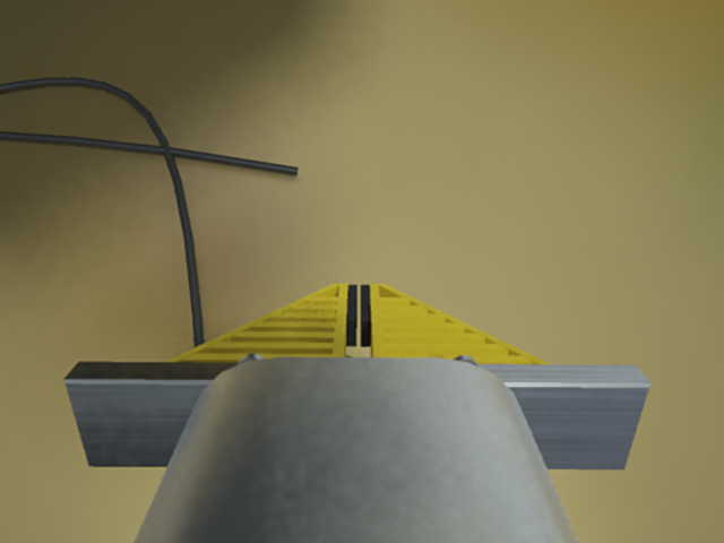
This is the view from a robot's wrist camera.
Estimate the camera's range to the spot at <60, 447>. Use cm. Depth: 24.3 cm.
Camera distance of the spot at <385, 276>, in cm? It's about 29.2 cm away.
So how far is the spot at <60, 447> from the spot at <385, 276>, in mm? I get 183 mm.
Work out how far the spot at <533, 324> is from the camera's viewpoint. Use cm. Depth: 28.9 cm.
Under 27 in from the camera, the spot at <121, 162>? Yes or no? yes
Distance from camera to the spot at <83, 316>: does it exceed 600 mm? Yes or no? no
